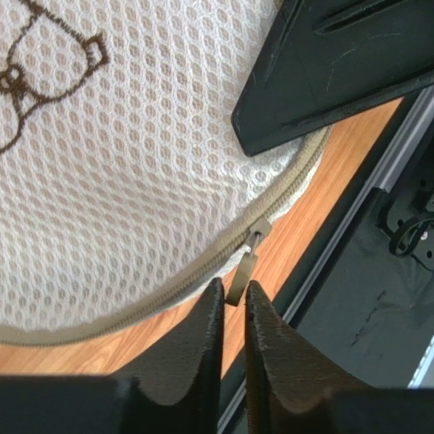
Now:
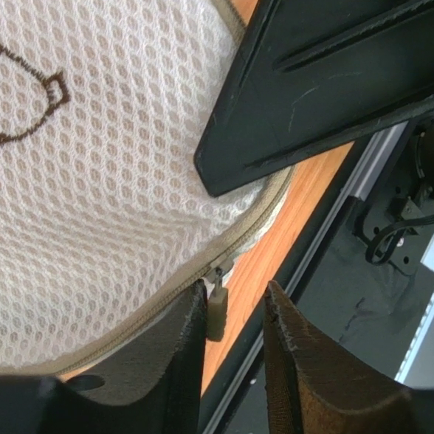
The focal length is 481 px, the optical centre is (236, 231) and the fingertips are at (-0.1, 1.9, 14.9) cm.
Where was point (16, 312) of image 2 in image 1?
[50, 277]
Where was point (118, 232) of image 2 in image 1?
[154, 195]
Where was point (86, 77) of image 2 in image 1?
[126, 39]
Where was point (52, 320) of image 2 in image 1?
[85, 284]
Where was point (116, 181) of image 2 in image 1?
[154, 141]
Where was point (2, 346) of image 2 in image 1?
[36, 310]
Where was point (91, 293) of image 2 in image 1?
[124, 257]
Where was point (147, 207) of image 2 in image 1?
[186, 168]
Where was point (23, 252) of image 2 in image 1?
[58, 216]
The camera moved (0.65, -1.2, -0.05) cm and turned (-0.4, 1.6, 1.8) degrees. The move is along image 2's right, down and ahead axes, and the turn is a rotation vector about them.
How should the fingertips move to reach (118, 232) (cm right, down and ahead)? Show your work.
In image 1: (154, 195)
Lens distortion: small
Without the rotation = (154, 195) rotated by (0.4, -1.6, -1.8) degrees = (139, 194)
Parallax in y = 194 - 232 = -38 px
Pixels from centre = 194 - 231 = -37 px
Depth = (focal length * move down - pixels from centre * move ahead) / parallax = (481 * (-1.2) - (-37) * (-0.05)) / (-38) = (-577.2 - 1.85) / (-38) = -579.05 / (-38) = 15.2 cm
Right of the camera = (x - centre x) * depth / focal length = (118 - 236) * 15.2 / 481 = -3.7 cm
Down from the camera = (y - centre y) * depth / focal length = (232 - 231) * 15.2 / 481 = 0.0 cm
From the fingertips = (right, down, depth) - fingertips = (-3.7, 0.0, 15.2) - (-0.1, 1.9, 14.9) = (-3.6, -1.9, 0.3) cm
Would closing now pinch that exact spot? no
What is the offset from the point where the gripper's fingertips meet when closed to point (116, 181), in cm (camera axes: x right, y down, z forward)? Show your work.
In image 1: (154, 141)
Lens distortion: small
Without the rotation = (154, 141) rotated by (0.4, -1.6, -1.8) degrees = (137, 140)
Parallax in y = 140 - 181 = -41 px
Pixels from centre = 140 - 231 = -91 px
Depth = (focal length * move down - pixels from centre * move ahead) / parallax = (481 * (-1.2) - (-91) * (-0.05)) / (-41) = (-577.2 - 4.55) / (-41) = -581.75 / (-41) = 14.2 cm
Right of the camera = (x - centre x) * depth / focal length = (116 - 236) * 14.2 / 481 = -3.5 cm
Down from the camera = (y - centre y) * depth / focal length = (181 - 231) * 14.2 / 481 = -1.5 cm
From the fingertips = (right, down, depth) - fingertips = (-3.5, -1.5, 14.2) - (-0.1, 1.9, 14.9) = (-3.4, -3.4, -0.7) cm
Would closing now pinch that exact spot? no
